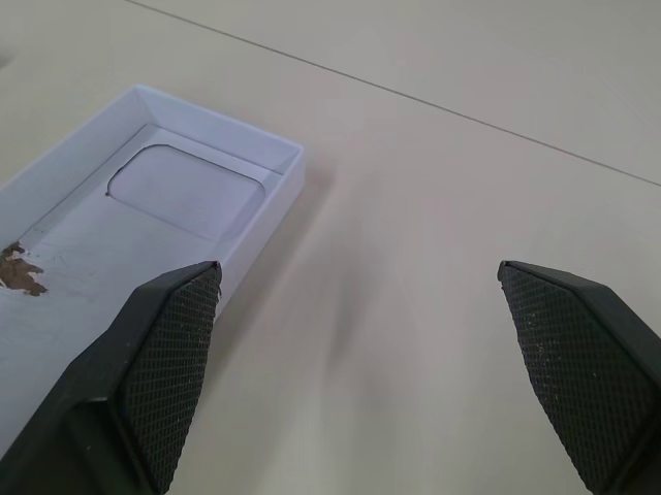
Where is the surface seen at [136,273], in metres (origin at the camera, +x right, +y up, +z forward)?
(-0.086, -0.012, 0.185)

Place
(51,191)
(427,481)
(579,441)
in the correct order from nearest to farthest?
(579,441) → (427,481) → (51,191)

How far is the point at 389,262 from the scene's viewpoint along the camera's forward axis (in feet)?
0.630

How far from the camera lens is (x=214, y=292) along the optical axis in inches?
3.79

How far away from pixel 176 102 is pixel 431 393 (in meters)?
0.189

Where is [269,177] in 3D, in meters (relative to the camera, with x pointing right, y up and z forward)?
(-0.030, 0.037, 0.216)

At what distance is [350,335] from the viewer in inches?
6.75

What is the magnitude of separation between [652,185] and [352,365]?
21.4 cm

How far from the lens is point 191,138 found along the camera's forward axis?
228 millimetres

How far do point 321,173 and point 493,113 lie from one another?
0.125m

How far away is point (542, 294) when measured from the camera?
0.083 meters

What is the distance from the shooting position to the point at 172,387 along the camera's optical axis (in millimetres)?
70

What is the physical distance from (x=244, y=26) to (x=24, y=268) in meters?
0.220

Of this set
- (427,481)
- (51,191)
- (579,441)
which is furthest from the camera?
(51,191)

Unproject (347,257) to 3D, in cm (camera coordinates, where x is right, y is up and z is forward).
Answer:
(1.0, -0.5, 19.2)

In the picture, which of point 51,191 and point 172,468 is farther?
point 51,191

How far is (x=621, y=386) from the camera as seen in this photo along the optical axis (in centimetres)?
6.1

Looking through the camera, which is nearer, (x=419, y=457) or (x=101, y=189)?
(x=419, y=457)

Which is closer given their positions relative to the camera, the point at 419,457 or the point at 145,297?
the point at 145,297

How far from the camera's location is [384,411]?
155mm

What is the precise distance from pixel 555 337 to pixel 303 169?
151 mm

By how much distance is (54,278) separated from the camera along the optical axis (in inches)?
7.10

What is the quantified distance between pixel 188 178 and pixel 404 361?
0.144 m
